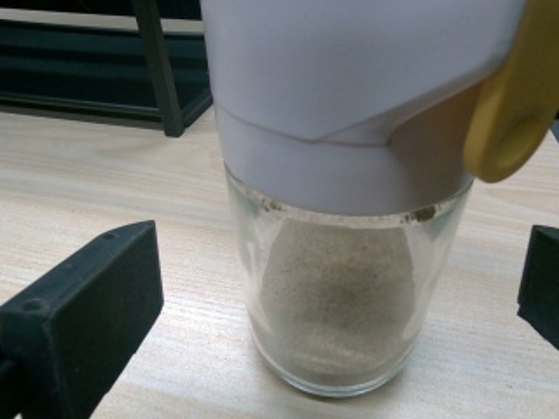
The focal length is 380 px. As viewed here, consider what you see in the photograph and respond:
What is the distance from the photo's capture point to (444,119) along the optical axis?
5.9 centimetres

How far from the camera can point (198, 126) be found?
304 mm

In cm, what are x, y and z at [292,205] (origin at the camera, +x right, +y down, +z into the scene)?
(0.3, -0.1, 7.6)

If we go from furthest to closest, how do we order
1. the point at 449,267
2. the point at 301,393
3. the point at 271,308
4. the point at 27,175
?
1. the point at 27,175
2. the point at 449,267
3. the point at 301,393
4. the point at 271,308

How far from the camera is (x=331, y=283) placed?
0.088 meters

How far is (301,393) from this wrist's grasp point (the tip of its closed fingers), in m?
0.065

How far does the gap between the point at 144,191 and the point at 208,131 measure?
3.23 inches

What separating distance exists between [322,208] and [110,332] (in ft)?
0.149

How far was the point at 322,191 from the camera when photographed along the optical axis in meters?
0.070

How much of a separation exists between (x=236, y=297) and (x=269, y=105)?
0.399ft

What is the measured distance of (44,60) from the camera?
405 millimetres

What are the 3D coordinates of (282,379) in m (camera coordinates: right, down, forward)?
(0.001, 0.063, 0.140)

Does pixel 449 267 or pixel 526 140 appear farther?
pixel 449 267

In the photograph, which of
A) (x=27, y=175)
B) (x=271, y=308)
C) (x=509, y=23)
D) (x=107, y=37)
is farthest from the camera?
(x=107, y=37)

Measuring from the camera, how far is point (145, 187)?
24.0 centimetres

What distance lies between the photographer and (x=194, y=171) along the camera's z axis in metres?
0.251

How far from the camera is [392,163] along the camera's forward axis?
0.210 ft

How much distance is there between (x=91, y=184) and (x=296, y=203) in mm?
208

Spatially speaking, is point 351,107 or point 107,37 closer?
point 351,107

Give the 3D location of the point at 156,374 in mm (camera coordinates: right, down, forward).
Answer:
(-45, 61, 144)

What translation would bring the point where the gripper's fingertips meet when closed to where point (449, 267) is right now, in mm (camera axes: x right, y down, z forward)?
(66, 22, 67)

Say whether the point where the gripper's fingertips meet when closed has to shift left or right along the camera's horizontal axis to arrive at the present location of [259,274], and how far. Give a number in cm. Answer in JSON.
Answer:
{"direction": "left", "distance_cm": 2.2}

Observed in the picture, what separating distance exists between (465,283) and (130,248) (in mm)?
151

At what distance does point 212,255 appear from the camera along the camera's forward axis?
0.627ft

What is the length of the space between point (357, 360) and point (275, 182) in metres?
0.066

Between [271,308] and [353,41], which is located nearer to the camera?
[353,41]

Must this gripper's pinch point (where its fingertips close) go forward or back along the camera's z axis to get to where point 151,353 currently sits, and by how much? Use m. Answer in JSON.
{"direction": "forward", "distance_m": 0.039}
